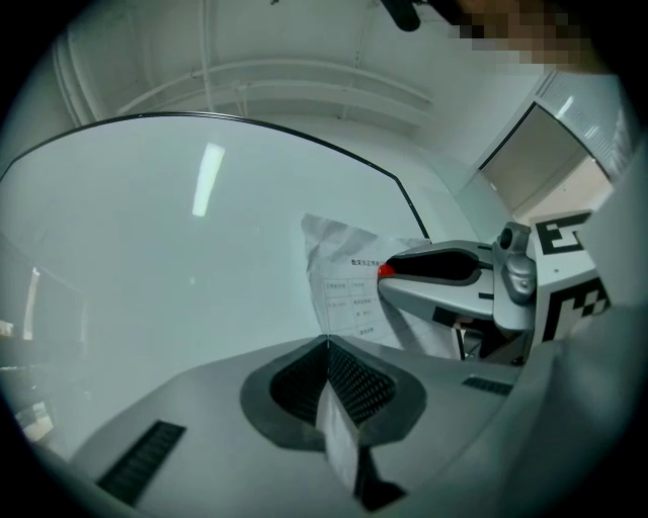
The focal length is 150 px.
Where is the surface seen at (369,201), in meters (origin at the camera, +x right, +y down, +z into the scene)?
(0.067, -0.087, 0.219)

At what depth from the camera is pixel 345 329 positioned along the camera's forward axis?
0.122 metres

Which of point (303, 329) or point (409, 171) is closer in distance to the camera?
point (303, 329)

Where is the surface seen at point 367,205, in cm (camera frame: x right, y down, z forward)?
(6.1, -7.7, 21.1)

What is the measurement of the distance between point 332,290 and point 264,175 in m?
0.138

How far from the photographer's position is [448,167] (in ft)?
3.024

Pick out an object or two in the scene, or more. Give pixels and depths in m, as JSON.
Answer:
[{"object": "paper", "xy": [340, 278], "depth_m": 0.139}]

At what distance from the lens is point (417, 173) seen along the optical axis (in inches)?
43.93

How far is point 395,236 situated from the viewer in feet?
0.718

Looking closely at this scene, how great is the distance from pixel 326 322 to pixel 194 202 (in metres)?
0.149

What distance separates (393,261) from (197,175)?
22.0 cm

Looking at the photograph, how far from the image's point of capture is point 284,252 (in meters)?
0.126

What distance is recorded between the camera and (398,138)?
142.7 cm

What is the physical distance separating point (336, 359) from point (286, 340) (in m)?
0.038

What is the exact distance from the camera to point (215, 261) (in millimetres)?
97

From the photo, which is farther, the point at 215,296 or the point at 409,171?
the point at 409,171

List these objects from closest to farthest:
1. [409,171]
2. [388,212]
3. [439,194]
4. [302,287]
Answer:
[302,287] < [388,212] < [439,194] < [409,171]

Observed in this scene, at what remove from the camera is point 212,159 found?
0.398 feet
